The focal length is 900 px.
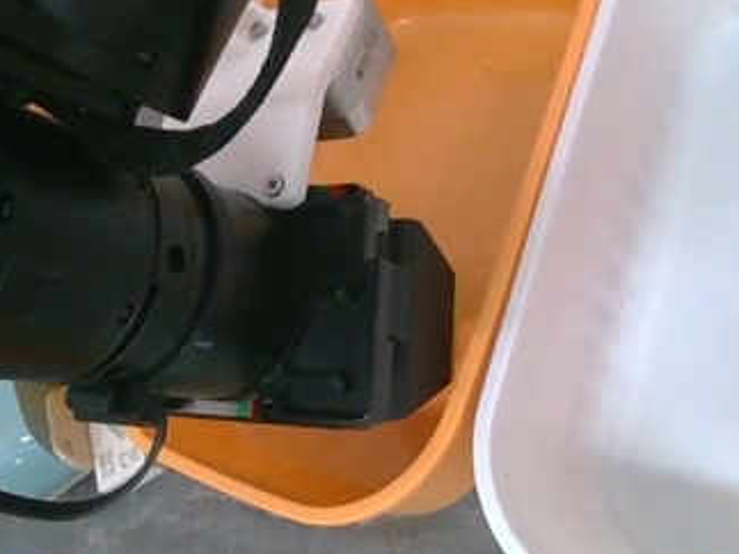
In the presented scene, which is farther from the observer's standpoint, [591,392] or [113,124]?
[591,392]

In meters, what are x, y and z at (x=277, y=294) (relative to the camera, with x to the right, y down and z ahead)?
(-0.023, 0.004, 0.227)

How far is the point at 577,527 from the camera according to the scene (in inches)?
11.24

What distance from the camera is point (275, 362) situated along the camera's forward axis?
235mm

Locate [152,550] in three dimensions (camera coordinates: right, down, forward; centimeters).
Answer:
(-9.7, 12.2, 40.1)

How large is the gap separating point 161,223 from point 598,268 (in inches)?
6.72

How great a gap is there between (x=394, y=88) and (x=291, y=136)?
0.188 metres

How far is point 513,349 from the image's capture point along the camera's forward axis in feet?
0.892

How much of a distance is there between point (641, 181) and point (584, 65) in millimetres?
54

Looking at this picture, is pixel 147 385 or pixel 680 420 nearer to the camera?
pixel 147 385

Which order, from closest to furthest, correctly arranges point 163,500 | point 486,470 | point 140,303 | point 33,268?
point 33,268 < point 140,303 < point 486,470 < point 163,500

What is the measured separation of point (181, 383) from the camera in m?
0.218

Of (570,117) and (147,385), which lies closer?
(147,385)

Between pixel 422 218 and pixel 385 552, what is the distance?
0.453 ft

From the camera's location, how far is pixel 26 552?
44.2 cm

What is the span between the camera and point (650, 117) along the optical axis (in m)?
0.325

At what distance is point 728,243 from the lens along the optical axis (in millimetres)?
313

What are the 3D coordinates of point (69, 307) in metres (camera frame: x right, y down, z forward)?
(-0.058, 0.006, 0.173)

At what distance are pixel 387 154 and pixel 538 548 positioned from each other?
20.7cm

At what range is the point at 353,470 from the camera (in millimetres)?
355

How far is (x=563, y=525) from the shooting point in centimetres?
27.9

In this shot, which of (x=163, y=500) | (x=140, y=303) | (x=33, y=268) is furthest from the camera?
(x=163, y=500)

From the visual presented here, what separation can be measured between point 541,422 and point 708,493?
60 millimetres
